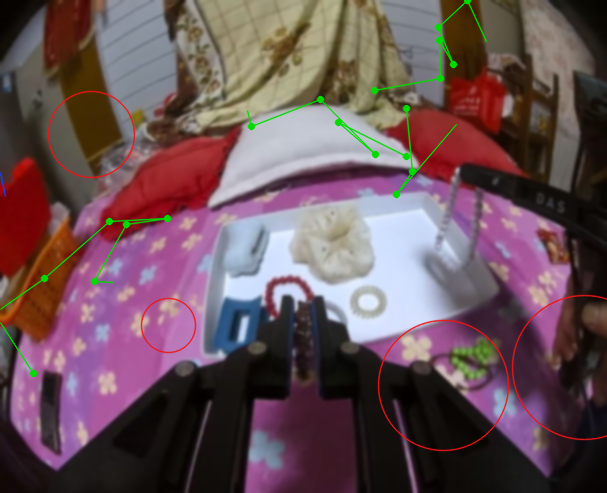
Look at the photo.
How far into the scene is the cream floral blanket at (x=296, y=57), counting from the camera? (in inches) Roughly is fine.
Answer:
26 inches.
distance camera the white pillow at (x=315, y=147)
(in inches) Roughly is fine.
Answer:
16 inches.
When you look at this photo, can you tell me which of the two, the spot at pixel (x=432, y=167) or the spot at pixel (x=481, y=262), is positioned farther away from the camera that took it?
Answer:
The spot at pixel (x=432, y=167).
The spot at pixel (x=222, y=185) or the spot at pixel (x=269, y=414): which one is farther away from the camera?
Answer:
The spot at pixel (x=222, y=185).
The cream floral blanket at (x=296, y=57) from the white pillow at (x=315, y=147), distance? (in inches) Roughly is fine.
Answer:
24 inches.
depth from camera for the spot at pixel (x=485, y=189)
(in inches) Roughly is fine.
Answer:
5 inches.
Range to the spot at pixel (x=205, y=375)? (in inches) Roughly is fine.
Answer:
3 inches.
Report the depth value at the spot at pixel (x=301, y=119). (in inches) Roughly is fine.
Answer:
18 inches.
